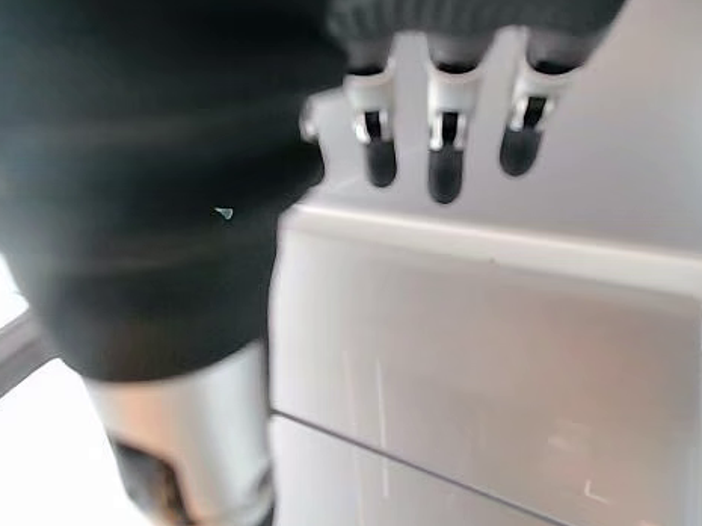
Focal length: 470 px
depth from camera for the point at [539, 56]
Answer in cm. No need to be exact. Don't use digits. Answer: thirteen centimetres
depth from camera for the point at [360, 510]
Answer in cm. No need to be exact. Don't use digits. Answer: forty-nine centimetres
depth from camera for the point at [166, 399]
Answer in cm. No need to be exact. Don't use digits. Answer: seven centimetres
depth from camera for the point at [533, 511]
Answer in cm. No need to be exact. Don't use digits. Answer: forty-six centimetres
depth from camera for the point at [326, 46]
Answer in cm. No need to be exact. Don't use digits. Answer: six centimetres
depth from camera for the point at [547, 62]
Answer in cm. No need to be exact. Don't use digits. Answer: thirteen centimetres
